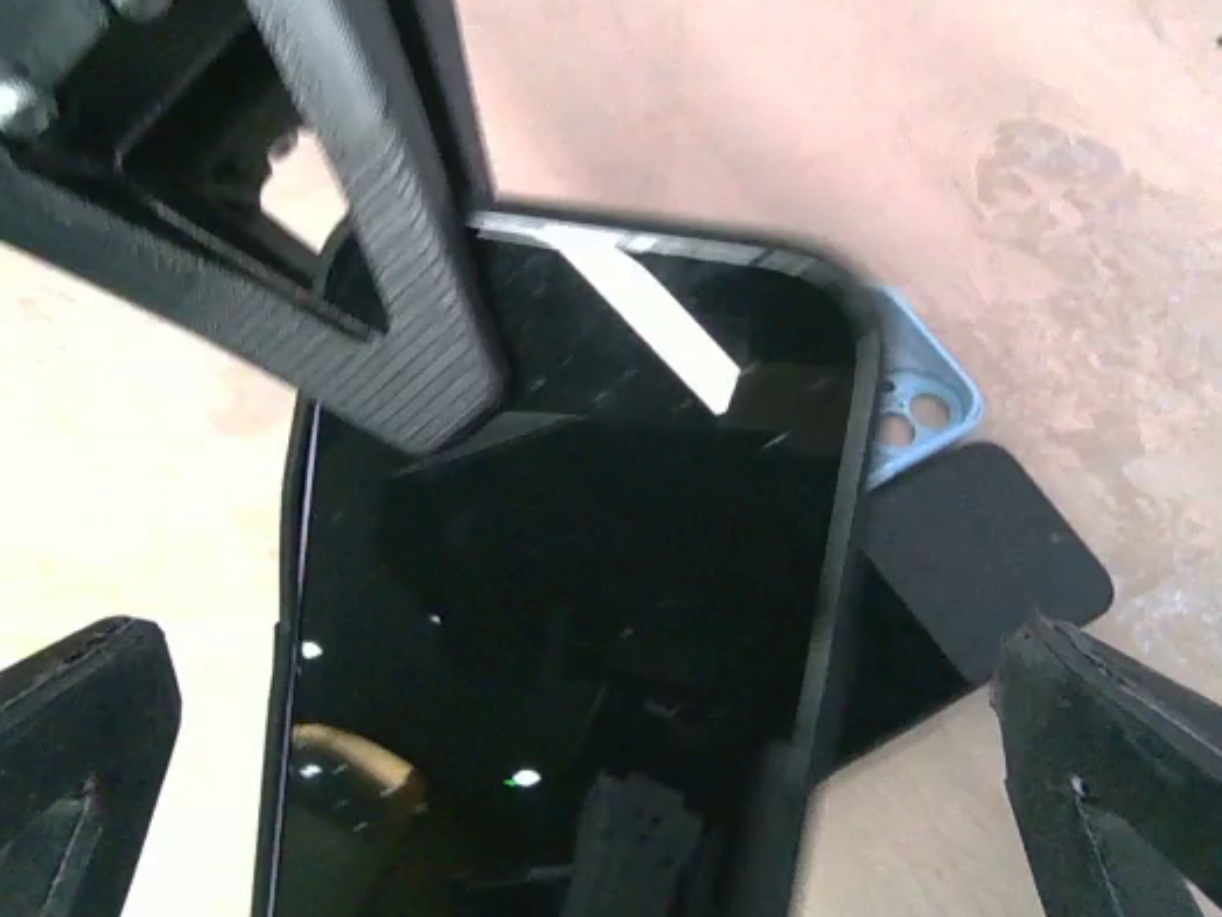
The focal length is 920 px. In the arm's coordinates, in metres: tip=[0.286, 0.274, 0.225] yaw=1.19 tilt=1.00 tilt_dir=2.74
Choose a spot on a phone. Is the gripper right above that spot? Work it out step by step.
Phone: at (564, 634)
Where the gripper would land: (579, 711)
Offset right in the image ≈ -0.002 m
Offset up in the image ≈ 0.009 m
Image right, in the arm's axes = (cos(yaw), sin(yaw)) = (cos(1.19), sin(1.19)) = (0.372, 0.928)
Image up, in the arm's axes = (-sin(yaw), cos(yaw)) = (-0.928, 0.372)
Move = offset right · image right + offset up · image up = -0.002 · (0.372, 0.928) + 0.009 · (-0.928, 0.372) = (-0.009, 0.001) m
Target = tip + move = (0.286, 0.274) + (-0.009, 0.001) = (0.277, 0.275) m
Distance to move = √((-0.009)² + 0.001²) = 0.009 m
Lined up (within 0.02 m)? 0.009 < 0.02, so yes
